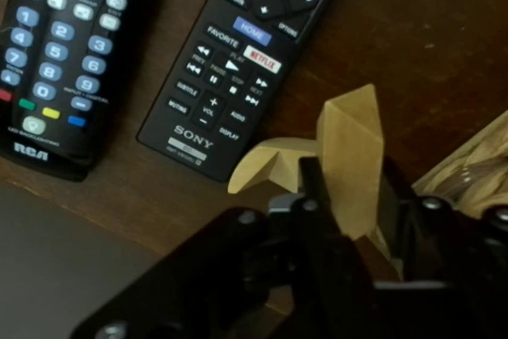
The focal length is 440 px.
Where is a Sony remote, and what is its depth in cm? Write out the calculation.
Pixel: (247, 42)
Opposite edges: (207, 2), (298, 53)
Size in pixels = sqrt((298 - 207)^2 + (53 - 2)^2) = 104 px
True size ≈ 4.3 cm
Depth = focal length * true size / size in pixels = 440 * 4.3 / 104 = 18.2 cm
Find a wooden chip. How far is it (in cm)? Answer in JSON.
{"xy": [349, 150], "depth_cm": 15.8}
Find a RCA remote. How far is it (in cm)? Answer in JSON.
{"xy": [61, 42], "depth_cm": 17.2}
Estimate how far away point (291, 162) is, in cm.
19.2
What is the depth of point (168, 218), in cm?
22.3
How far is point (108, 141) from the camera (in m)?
0.209
